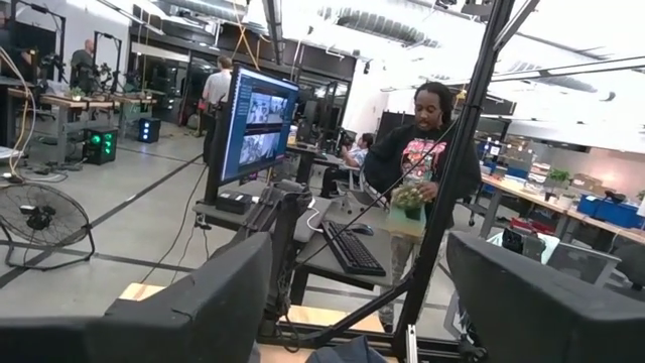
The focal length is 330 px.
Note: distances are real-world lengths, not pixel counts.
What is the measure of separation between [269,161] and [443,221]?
0.989 m

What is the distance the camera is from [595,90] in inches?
182.34

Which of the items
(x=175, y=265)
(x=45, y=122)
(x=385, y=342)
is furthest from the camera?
(x=45, y=122)

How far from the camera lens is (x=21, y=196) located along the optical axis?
216.3 centimetres

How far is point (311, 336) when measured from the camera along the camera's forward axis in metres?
0.844

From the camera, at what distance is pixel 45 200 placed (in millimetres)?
2203

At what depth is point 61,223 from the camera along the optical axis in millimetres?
2268

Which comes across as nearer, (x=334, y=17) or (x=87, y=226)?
(x=87, y=226)

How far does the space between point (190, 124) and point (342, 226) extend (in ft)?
17.361

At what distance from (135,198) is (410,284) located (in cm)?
379.7

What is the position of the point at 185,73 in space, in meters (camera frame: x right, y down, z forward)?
(-2.441, -1.960, 5.693)

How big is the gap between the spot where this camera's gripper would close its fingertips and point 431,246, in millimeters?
761

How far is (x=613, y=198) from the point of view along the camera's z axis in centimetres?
335.1

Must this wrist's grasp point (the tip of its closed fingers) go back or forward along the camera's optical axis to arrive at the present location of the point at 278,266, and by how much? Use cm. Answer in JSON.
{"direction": "forward", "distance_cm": 65.2}

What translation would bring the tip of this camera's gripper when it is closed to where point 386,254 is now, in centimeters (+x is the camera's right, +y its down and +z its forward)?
(24.6, 27.1, 125.0)

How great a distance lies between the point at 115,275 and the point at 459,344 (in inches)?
92.78

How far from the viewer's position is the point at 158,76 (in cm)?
569.2

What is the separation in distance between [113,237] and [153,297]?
3.321 metres

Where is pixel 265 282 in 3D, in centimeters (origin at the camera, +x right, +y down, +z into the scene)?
(-1.8, 3.0, 10.0)

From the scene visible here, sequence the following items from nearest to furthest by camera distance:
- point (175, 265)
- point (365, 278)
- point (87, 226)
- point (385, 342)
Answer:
point (385, 342) < point (365, 278) < point (87, 226) < point (175, 265)

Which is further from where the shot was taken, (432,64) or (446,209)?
(432,64)

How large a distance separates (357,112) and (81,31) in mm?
4321

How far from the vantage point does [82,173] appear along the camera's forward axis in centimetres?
408.2

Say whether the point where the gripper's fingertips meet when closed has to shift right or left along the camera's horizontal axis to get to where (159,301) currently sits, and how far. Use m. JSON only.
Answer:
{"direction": "left", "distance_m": 0.042}

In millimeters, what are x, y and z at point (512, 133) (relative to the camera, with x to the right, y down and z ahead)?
(3081, -842, 5329)

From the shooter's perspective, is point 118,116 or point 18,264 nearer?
point 18,264

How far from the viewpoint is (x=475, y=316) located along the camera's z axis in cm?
8.9
